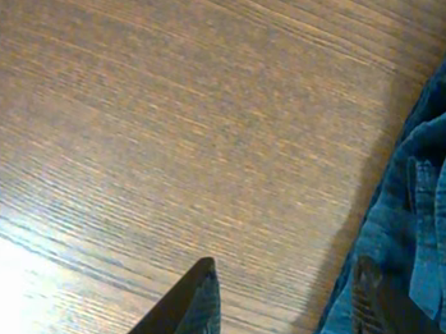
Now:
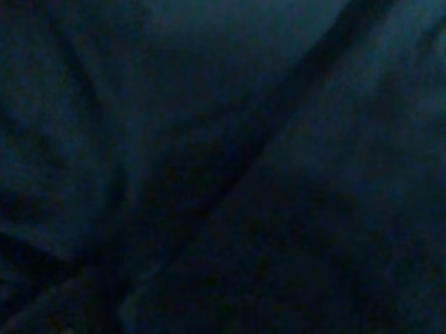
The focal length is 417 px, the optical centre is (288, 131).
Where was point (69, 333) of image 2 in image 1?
on the gripper
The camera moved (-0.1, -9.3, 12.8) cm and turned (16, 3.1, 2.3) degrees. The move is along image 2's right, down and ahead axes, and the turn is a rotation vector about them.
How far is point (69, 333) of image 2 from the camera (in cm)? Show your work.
Same point in image 1: it moves with the camera, so can't triangulate
Estimated depth: about 8.2 cm
